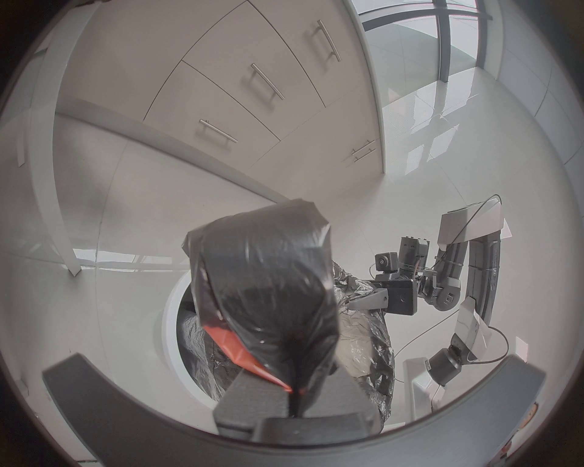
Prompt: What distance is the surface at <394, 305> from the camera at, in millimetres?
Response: 189 mm

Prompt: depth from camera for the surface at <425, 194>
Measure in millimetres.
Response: 890 mm

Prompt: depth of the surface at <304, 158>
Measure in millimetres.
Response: 721 mm

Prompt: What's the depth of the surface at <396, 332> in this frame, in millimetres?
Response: 813 mm

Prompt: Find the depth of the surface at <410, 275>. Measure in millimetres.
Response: 232 mm

